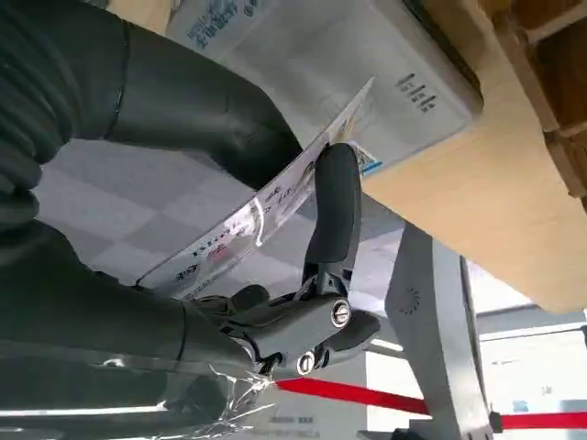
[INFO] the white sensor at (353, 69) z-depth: 6.1 inches.
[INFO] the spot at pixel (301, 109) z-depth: 6.9 inches.
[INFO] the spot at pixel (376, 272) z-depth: 104.5 inches.
